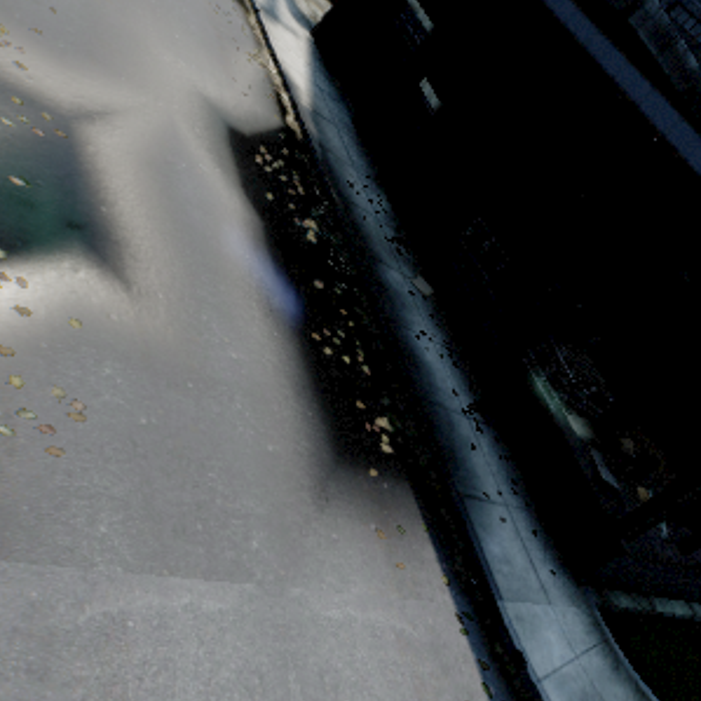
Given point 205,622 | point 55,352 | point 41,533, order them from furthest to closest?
point 55,352 > point 205,622 > point 41,533

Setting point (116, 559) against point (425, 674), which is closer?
point (116, 559)

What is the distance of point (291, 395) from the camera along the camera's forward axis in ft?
33.9

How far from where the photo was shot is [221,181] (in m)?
13.0

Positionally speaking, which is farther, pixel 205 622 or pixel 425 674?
pixel 425 674

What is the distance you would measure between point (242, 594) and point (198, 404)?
2341 mm

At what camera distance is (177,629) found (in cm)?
674

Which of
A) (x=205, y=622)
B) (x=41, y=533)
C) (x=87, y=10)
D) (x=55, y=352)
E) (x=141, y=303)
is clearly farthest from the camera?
(x=87, y=10)

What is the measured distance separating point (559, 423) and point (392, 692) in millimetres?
6953

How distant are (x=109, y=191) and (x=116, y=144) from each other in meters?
1.29

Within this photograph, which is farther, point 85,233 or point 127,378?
point 85,233

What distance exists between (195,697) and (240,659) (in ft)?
2.03

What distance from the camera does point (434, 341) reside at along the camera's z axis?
14.6 metres

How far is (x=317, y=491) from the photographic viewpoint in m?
9.35

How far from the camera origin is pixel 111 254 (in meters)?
9.59

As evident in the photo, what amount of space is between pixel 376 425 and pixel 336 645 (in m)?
4.01

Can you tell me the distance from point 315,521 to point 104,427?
2675 millimetres

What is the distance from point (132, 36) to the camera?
14341mm

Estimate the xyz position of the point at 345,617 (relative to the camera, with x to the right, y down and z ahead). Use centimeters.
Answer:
(-1, 292, 824)

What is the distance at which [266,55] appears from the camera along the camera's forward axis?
1949cm

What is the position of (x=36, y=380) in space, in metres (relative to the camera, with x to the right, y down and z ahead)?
(-2.92, 0.30, 7.50)

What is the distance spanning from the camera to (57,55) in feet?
39.0

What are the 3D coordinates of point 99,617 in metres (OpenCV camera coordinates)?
(-1.98, 2.17, 6.34)
